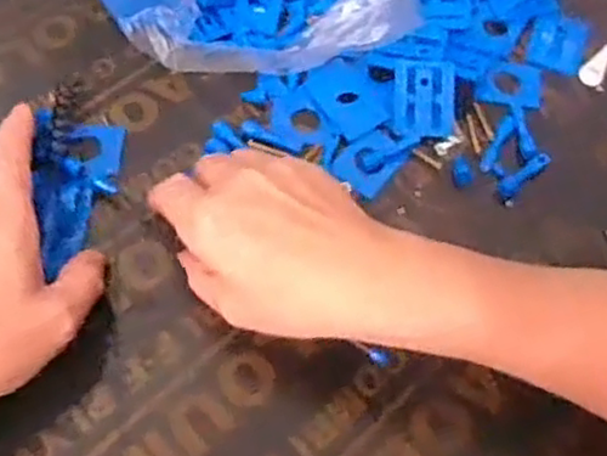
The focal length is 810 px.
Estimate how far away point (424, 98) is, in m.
0.483
